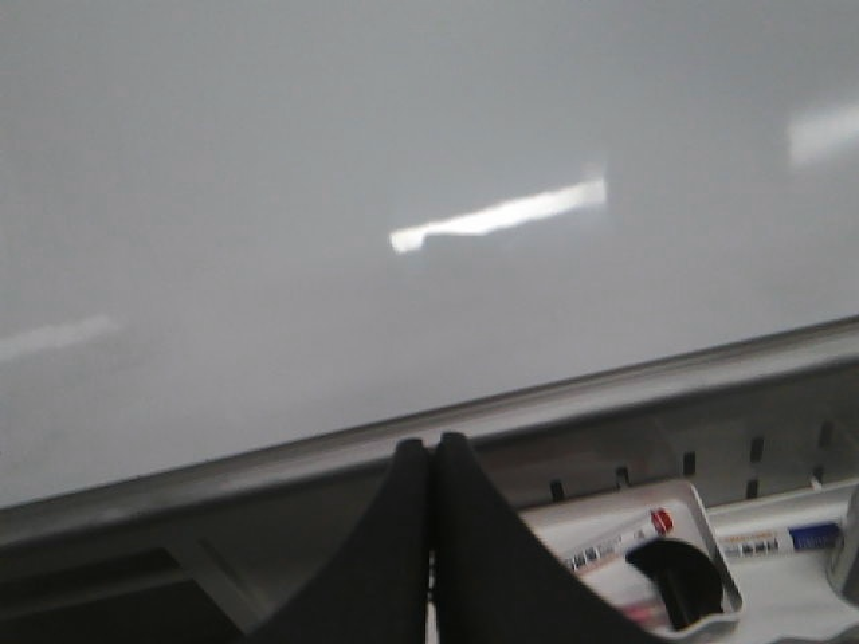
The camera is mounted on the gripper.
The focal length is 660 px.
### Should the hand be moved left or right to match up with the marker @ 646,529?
Right

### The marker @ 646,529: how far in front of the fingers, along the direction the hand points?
235 millimeters

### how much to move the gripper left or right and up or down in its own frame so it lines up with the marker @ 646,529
Right: 134 millimeters, then down: 202 millimeters

